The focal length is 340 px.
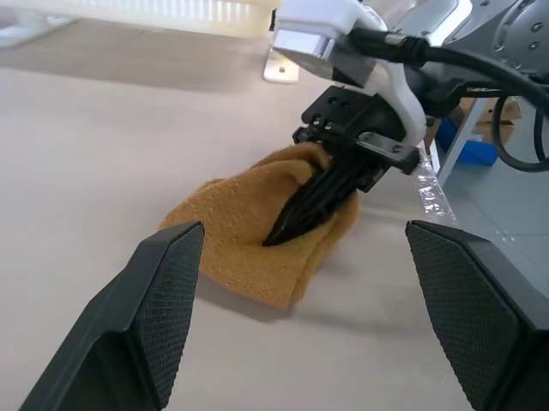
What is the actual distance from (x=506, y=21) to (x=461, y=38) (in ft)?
0.08

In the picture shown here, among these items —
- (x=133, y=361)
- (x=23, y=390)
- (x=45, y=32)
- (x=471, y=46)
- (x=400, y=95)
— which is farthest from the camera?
(x=45, y=32)

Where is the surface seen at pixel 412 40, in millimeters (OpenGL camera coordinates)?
(56, 68, -137)

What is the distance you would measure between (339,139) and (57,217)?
166mm

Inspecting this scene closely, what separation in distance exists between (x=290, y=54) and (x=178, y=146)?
13.1 centimetres

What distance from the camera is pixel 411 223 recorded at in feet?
0.35

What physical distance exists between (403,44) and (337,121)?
0.06 metres

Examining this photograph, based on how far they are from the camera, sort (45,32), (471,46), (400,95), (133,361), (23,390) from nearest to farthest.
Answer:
(133,361), (23,390), (400,95), (471,46), (45,32)

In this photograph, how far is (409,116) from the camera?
0.18 metres

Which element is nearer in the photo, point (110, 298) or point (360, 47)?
point (110, 298)

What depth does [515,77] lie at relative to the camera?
133 millimetres

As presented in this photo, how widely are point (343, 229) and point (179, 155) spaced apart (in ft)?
0.44

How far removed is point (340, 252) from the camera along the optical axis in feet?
0.63

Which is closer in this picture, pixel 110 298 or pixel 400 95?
pixel 110 298

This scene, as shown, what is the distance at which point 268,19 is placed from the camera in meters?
0.35

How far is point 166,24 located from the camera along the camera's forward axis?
0.36m

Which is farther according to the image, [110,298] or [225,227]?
[225,227]

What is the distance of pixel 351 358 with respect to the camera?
0.15 metres

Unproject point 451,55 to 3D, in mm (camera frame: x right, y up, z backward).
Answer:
(73, 63, -138)

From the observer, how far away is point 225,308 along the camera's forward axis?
0.523ft

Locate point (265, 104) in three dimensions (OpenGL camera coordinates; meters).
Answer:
(-0.009, 0.104, -0.341)

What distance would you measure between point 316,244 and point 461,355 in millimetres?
115

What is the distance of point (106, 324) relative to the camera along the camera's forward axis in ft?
0.19
